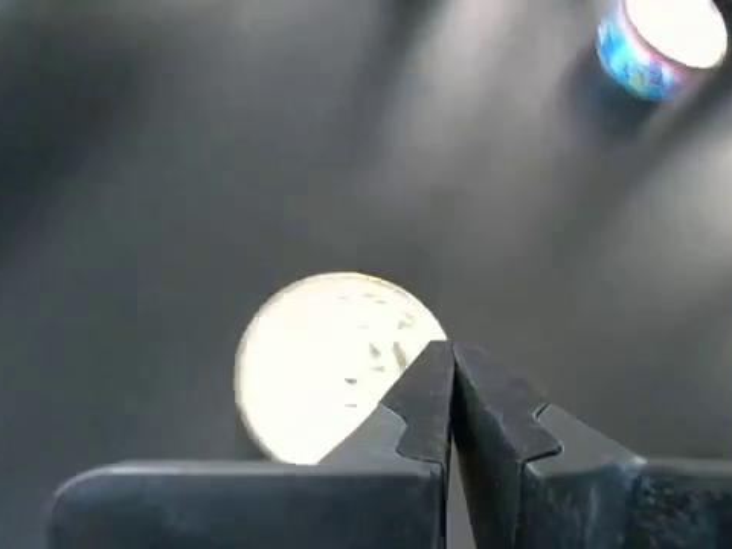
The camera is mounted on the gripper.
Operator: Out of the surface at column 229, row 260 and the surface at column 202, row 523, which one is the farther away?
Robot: the surface at column 229, row 260
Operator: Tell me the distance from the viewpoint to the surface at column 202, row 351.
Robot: about 23.9 centimetres
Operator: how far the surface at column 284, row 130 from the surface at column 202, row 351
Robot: about 13.7 centimetres
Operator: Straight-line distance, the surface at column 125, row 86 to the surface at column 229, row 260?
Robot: about 12.2 centimetres
